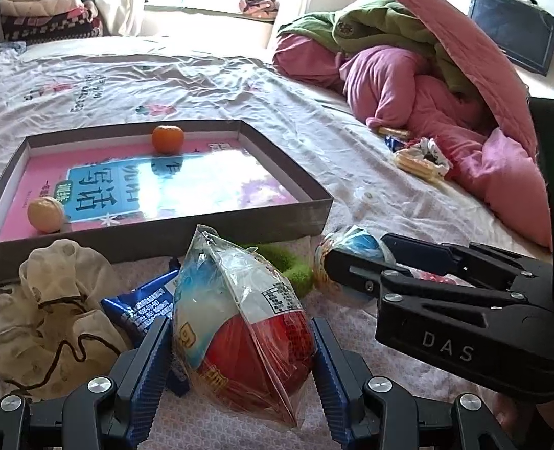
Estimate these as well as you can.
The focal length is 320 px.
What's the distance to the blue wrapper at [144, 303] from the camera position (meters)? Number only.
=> 0.162
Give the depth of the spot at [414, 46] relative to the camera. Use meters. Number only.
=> 0.726
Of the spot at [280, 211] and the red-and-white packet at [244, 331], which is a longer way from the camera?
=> spot at [280, 211]
